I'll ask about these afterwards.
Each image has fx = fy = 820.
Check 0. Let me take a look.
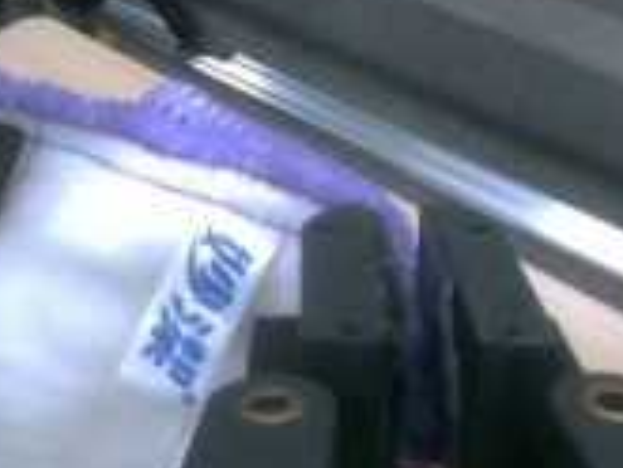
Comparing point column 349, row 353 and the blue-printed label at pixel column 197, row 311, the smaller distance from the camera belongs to point column 349, row 353.
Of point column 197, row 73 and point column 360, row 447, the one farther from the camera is point column 197, row 73.
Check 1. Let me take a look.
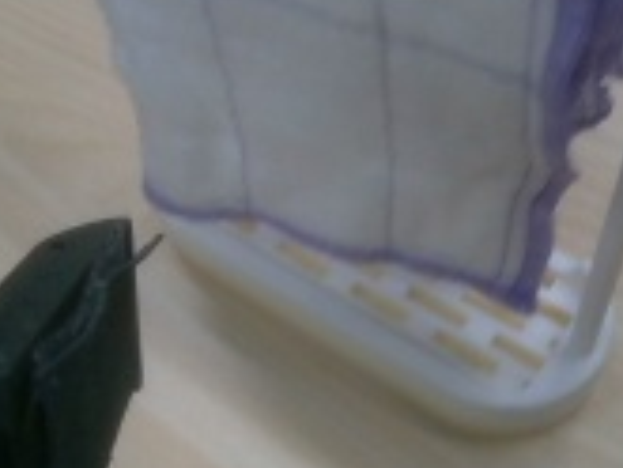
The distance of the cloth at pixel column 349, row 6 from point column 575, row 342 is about 11.6 cm.
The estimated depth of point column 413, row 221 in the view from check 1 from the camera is 21.1 cm.
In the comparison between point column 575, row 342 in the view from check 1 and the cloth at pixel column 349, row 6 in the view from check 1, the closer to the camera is the cloth at pixel column 349, row 6 in the view from check 1.
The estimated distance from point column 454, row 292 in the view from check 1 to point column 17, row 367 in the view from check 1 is 21.2 cm.
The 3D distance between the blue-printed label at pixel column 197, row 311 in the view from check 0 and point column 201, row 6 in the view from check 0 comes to 171.3 cm.
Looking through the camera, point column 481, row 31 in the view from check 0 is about 169.2 cm away.
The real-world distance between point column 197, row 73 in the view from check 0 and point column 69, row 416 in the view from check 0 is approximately 150.8 cm.
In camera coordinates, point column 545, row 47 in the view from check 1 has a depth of 15.4 cm.
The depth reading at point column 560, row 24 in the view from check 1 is 14.9 cm.
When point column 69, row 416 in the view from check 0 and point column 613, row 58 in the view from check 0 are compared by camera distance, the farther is point column 613, row 58 in the view from check 0.
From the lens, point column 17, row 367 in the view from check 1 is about 6.8 cm away.
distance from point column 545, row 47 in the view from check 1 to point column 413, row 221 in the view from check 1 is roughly 6.8 cm
